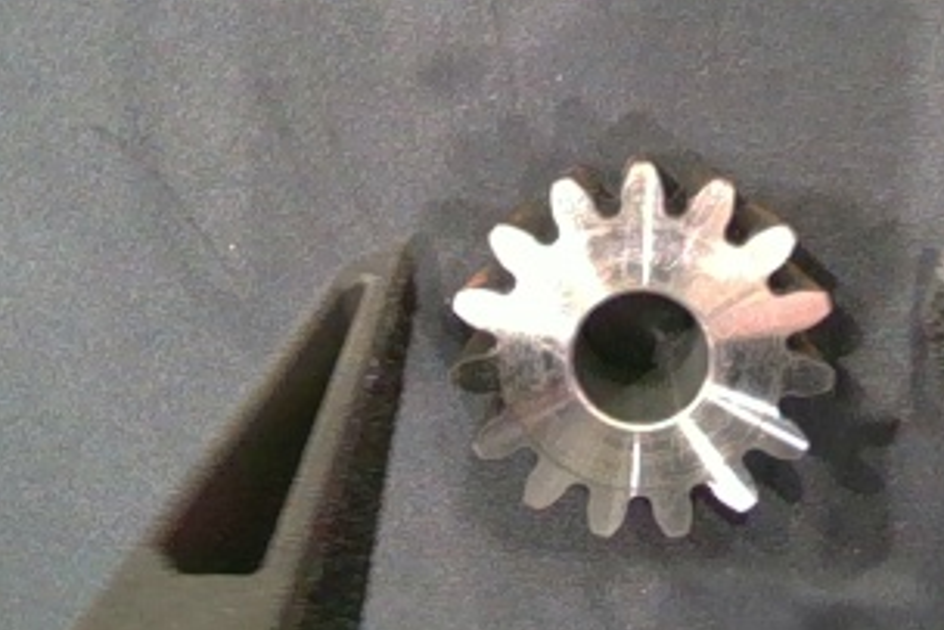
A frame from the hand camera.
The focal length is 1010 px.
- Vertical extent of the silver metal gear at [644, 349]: 2.1 cm
